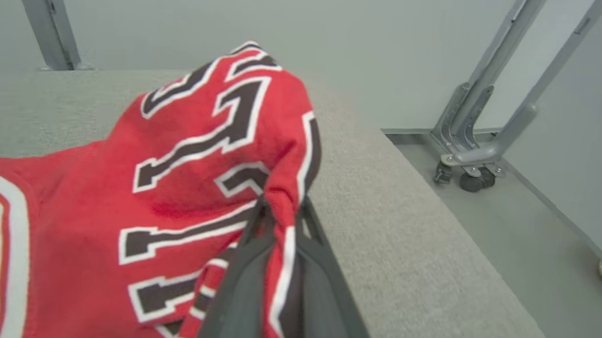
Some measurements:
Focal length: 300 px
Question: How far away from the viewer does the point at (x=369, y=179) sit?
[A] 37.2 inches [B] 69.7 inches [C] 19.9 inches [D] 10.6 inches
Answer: [D]

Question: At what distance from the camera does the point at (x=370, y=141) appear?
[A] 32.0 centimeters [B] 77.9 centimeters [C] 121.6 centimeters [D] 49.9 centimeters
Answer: [A]

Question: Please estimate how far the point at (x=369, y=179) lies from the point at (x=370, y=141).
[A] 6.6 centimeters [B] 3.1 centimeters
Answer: [A]

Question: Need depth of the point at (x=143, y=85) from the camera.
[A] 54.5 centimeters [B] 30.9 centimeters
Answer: [B]

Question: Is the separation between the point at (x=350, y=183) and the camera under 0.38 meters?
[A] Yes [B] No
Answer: [A]

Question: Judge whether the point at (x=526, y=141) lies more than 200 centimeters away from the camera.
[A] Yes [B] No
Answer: [B]

